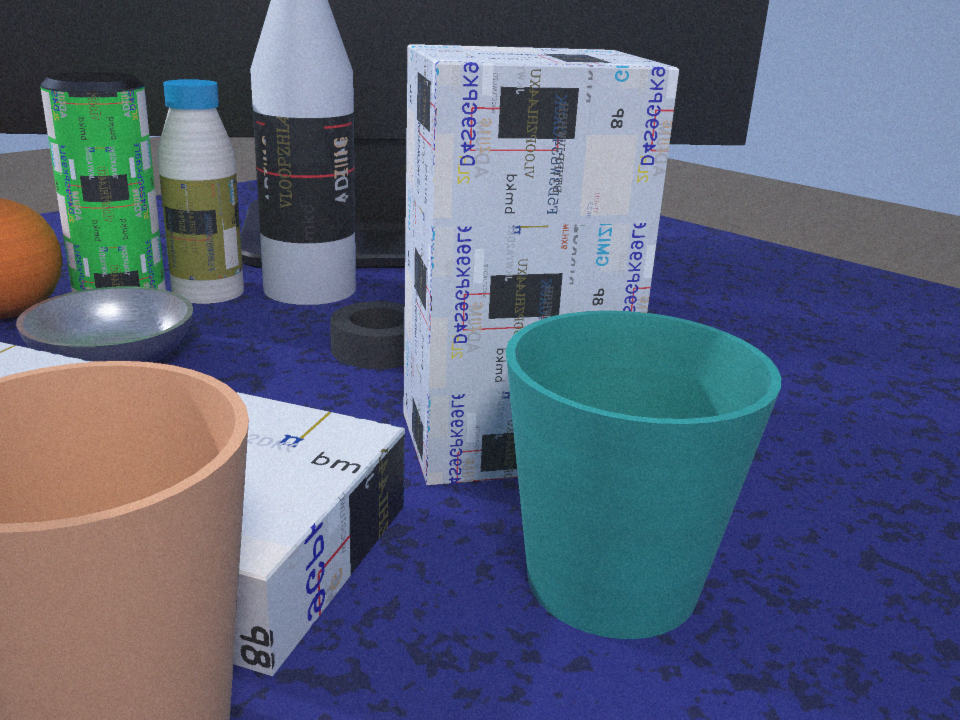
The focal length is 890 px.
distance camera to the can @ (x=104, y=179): 0.488 m
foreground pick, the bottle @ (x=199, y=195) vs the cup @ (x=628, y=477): The cup
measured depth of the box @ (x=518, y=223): 0.332 m
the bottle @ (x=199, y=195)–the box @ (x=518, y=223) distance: 0.267 m
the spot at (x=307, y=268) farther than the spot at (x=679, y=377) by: 0.227 m
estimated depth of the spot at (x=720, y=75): 0.691 m
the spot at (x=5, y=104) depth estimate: 0.619 m
